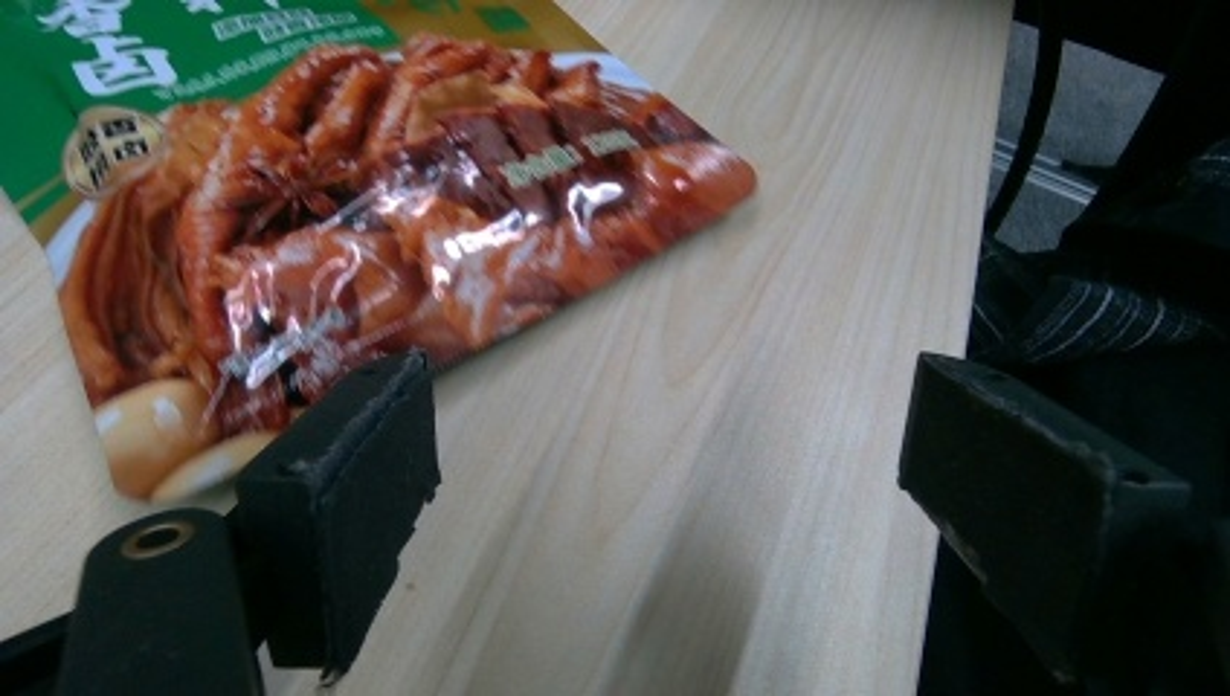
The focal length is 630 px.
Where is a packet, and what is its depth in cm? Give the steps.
Location: (332, 184)
Edges: (54, 265), (607, 55)
Size in the image = √((607 - 54)² + (265 - 55)²) = 592 px
Real size ≈ 15.3 cm
Depth = focal length · real size / size in the image = 630 · 15.3 / 592 = 16.3 cm
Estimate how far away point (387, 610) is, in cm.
12.0
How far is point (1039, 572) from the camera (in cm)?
7.0
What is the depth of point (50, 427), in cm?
12.7
